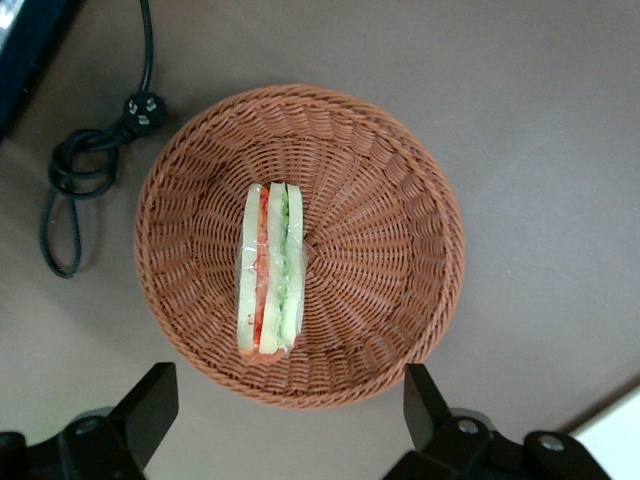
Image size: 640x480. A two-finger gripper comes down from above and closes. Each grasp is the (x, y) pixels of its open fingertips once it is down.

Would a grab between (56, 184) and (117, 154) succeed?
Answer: No

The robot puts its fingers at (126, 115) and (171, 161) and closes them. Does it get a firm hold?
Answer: No

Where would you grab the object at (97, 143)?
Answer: [[86, 114], [130, 160]]

